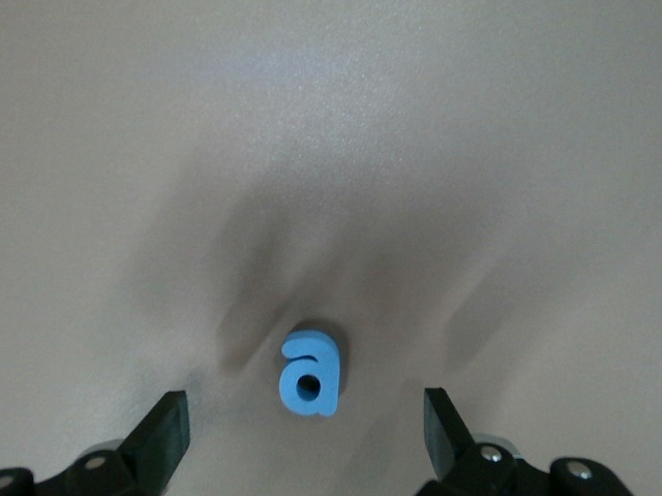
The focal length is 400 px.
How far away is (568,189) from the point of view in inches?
6.27

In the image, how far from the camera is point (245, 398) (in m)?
0.171

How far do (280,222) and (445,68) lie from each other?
8.6 centimetres

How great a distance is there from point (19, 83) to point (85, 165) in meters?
0.037

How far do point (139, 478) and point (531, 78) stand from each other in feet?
0.620

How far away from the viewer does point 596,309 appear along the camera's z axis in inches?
6.60

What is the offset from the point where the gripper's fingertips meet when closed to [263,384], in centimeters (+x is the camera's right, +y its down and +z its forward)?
(-1.9, -0.2, 0.7)

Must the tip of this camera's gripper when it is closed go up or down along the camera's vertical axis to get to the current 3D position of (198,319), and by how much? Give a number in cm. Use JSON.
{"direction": "up", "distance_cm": 3.1}

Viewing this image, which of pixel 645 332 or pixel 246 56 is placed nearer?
pixel 246 56

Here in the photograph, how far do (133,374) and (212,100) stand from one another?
0.118m

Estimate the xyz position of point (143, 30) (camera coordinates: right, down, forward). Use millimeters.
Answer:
(-71, -81, 147)

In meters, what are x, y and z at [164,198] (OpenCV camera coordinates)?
(-0.066, -0.020, 0.157)

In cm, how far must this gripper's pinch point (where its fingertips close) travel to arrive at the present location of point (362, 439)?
3.6

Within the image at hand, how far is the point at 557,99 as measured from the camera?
6.05 inches

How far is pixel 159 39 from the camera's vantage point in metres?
0.148

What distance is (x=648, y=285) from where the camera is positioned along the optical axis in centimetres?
16.6

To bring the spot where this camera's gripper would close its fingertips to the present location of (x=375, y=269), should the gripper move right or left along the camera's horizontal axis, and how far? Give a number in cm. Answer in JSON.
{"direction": "right", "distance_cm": 2.8}

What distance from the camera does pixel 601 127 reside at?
156mm

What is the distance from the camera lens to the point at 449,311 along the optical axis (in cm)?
16.7

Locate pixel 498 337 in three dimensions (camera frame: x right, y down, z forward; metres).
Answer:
(0.070, 0.037, 0.169)

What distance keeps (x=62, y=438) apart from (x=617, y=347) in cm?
24.3

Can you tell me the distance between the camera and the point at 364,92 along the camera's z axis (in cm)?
15.2
